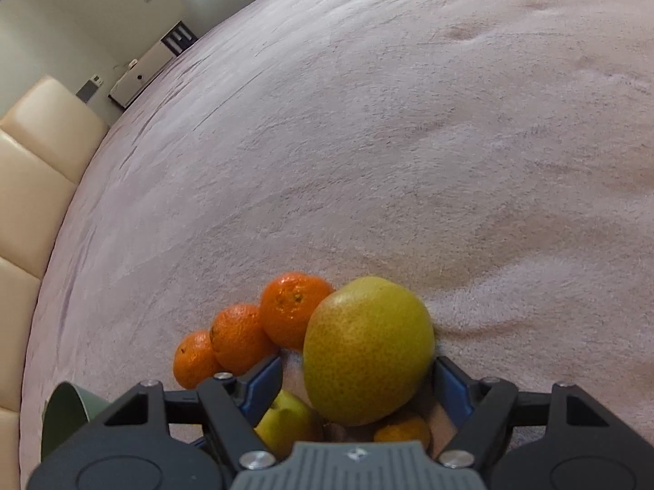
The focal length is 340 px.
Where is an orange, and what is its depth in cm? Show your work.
Location: (290, 298)
Edges: (271, 340), (307, 274)
Size in the image = sqrt((307 - 271)^2 + (340 - 274)^2) = 75 px
Actual size: about 4.3 cm
Distance from the camera = focal length * actual size / size in the image = 340 * 4.3 / 75 = 19.5 cm
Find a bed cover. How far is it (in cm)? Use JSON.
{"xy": [512, 149], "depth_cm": 18.8}
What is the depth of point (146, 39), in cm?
140.7
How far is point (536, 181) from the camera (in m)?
0.173
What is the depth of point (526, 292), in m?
0.155
